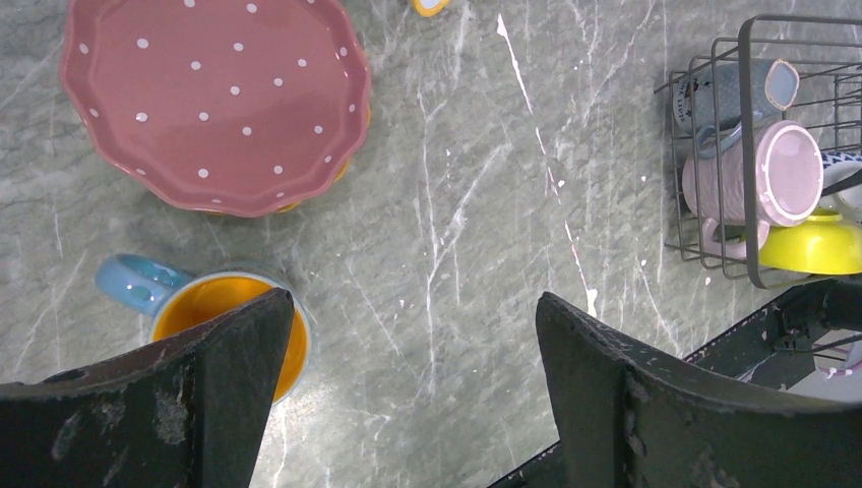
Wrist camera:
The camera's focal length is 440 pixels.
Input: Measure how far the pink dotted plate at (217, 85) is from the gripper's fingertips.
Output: Distance is 25.7 centimetres.
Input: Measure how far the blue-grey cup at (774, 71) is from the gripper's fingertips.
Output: Distance is 43.9 centimetres.
